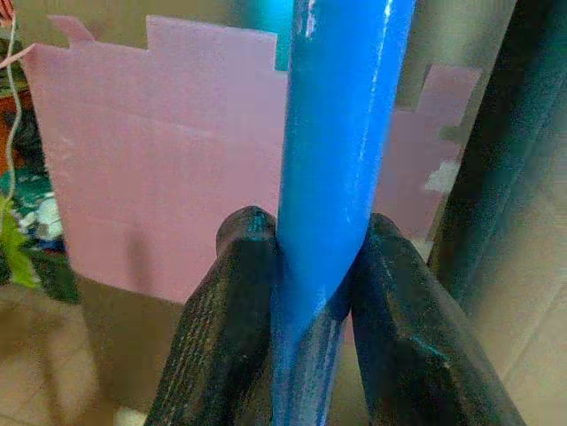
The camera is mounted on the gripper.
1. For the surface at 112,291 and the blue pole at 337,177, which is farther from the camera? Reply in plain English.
Comparing the blue pole at 337,177 and the surface at 112,291, the more distant object is the surface at 112,291.
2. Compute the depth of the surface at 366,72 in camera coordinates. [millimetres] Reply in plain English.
The surface at 366,72 is at a depth of 63 mm.
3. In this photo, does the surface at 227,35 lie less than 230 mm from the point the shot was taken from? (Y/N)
N
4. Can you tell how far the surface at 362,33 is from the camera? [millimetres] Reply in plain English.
The depth of the surface at 362,33 is 60 mm.
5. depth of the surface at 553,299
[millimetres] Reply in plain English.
The distance between the lens and the surface at 553,299 is 326 mm.
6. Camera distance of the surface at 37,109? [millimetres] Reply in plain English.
The surface at 37,109 has a depth from the camera of 472 mm.
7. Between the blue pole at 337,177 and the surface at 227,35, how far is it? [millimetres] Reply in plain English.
In the real scene, the surface at 227,35 and the blue pole at 337,177 are separated by 359 mm, point to point.
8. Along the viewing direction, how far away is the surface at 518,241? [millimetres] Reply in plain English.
Judging by eye, the surface at 518,241 is 414 mm from the camera.
